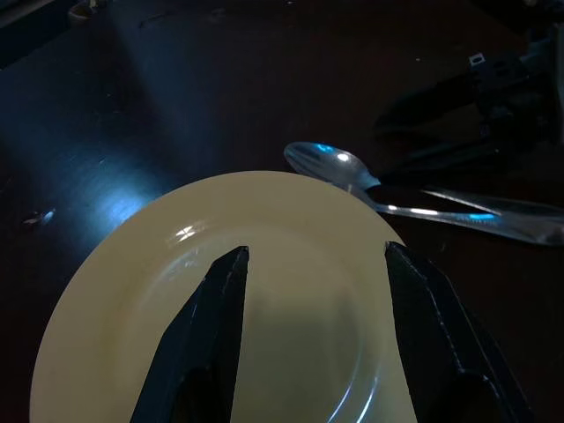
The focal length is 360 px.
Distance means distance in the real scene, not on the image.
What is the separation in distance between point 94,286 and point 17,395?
0.258 ft

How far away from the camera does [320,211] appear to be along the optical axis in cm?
21.7

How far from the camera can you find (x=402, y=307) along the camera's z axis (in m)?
0.09

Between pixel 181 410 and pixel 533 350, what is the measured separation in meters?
0.19

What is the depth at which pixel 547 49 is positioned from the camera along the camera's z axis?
18.8 centimetres

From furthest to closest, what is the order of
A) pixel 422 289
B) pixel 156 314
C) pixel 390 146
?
pixel 390 146 > pixel 156 314 > pixel 422 289

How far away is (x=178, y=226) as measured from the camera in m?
0.23

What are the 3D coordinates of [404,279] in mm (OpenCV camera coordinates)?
(32, 18, 93)

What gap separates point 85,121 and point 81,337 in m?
0.25

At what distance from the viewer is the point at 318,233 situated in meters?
0.22

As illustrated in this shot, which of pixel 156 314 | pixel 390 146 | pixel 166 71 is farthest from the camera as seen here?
pixel 166 71

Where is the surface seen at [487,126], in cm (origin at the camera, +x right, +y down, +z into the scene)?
(11.9, -5.0, 20.6)

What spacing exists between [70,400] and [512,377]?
0.654ft

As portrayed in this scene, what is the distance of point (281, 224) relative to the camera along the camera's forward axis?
22.9cm

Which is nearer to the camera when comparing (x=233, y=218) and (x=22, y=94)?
(x=233, y=218)

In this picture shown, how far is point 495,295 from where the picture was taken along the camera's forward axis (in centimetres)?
19.6

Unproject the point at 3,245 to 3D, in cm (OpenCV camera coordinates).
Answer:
(-22.6, 2.8, 28.7)

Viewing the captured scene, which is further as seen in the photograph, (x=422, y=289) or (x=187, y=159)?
(x=187, y=159)

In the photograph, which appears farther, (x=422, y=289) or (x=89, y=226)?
(x=89, y=226)

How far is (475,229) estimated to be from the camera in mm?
218

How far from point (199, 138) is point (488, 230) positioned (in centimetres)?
24.2

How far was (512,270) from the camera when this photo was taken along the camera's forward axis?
0.662ft

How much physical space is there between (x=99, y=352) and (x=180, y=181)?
142 millimetres
